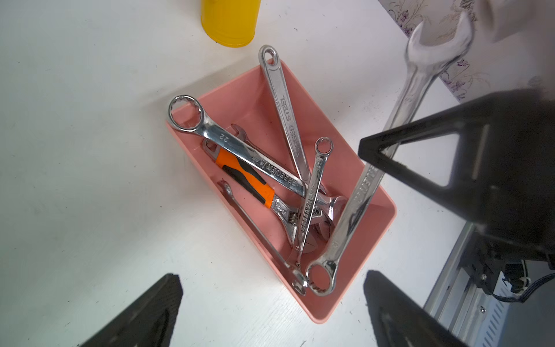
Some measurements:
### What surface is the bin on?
A plain white tabletop

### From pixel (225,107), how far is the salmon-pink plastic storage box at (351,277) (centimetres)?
23.3 cm

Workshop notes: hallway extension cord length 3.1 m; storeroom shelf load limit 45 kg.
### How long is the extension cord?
3.1 m

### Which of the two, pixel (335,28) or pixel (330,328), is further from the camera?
pixel (335,28)

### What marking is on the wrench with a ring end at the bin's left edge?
It has raised lettering along its handle.

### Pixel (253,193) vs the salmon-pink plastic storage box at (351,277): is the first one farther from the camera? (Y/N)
Y

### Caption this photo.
Gripper holding a wrench over a pink bin of tools

